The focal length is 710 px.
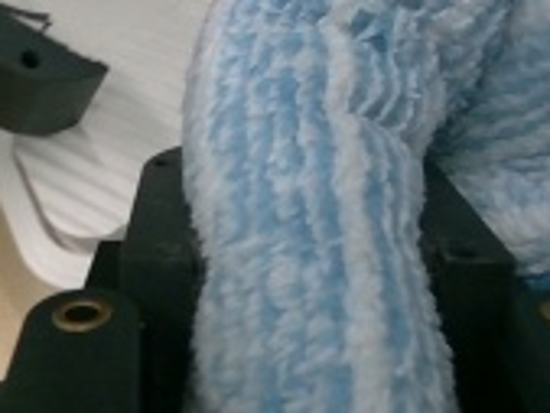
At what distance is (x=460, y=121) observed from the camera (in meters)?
0.096

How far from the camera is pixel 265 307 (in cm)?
6.8

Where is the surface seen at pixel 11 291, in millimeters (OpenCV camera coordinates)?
(-52, 17, 138)

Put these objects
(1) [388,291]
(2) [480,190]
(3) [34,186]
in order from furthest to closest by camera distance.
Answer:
1. (3) [34,186]
2. (2) [480,190]
3. (1) [388,291]

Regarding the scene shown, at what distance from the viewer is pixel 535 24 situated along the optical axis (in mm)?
90

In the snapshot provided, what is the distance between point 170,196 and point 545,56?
0.050 metres

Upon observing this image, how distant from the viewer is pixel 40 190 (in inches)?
4.82

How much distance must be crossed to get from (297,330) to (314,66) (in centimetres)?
3.0

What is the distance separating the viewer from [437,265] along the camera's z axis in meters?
0.077

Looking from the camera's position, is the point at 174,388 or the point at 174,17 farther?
the point at 174,17

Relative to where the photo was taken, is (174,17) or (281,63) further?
(174,17)

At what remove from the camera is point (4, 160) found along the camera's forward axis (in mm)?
130

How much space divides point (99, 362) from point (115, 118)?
7.1cm

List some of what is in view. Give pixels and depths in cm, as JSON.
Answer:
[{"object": "blue-and-white striped microfibre cloth", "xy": [444, 92], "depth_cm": 8.9}]

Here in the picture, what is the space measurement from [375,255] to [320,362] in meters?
0.012

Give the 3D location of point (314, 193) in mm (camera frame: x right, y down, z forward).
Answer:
(4, -1, 73)

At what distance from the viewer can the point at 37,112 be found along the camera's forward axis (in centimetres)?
10.9

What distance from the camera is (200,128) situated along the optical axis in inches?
3.13
